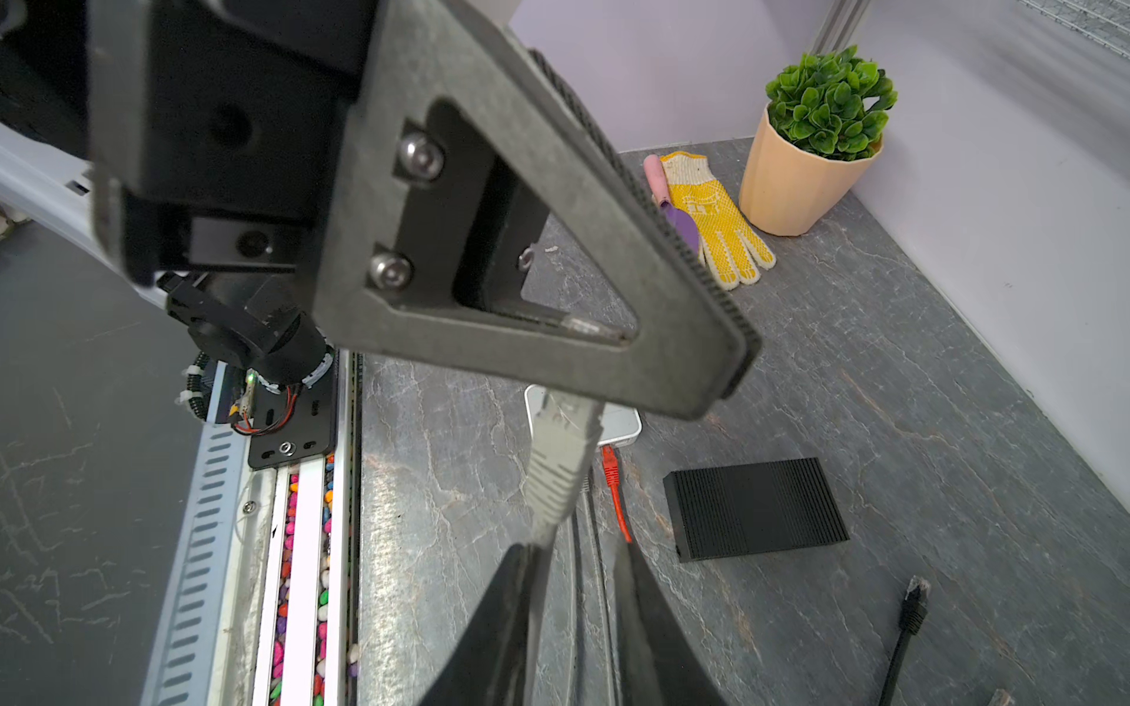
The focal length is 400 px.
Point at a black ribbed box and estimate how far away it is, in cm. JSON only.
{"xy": [751, 508], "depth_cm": 34.0}
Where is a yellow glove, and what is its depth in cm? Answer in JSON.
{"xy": [700, 197], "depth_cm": 56.6}
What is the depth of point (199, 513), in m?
0.34
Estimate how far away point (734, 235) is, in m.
0.53
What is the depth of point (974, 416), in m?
0.42
